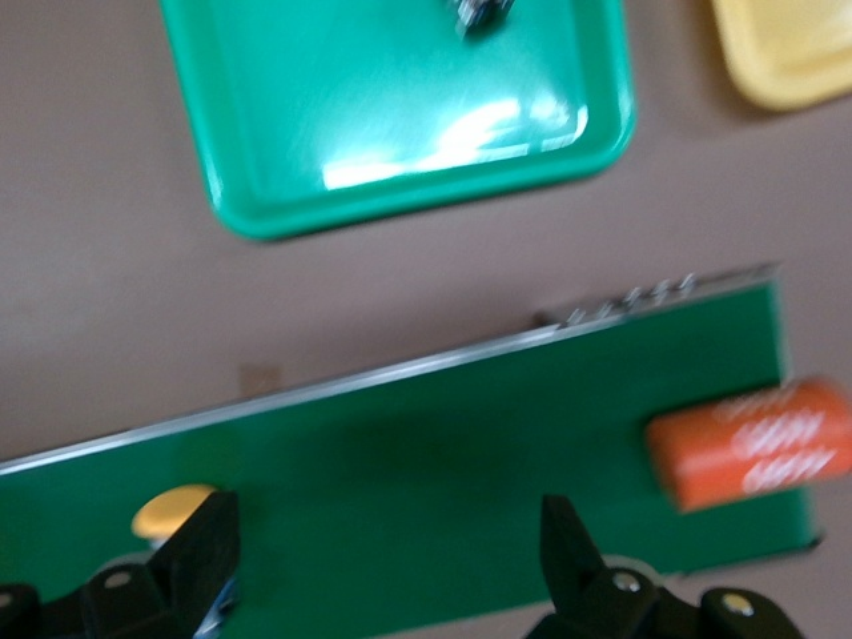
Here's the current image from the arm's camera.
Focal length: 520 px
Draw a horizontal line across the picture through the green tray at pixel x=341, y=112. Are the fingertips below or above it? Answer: The fingertips appear below the green tray at pixel x=341, y=112 in the picture.
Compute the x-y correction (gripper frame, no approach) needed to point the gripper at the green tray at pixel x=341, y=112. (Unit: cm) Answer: You'd move 4.2 centimetres left and 17.0 centimetres up.
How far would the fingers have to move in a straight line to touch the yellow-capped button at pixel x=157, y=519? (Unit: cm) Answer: Estimated at 18.1 centimetres.
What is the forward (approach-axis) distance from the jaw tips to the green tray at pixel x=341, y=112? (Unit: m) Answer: That'd be 0.174 metres.
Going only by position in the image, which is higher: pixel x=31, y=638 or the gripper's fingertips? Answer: The gripper's fingertips are higher in the image.
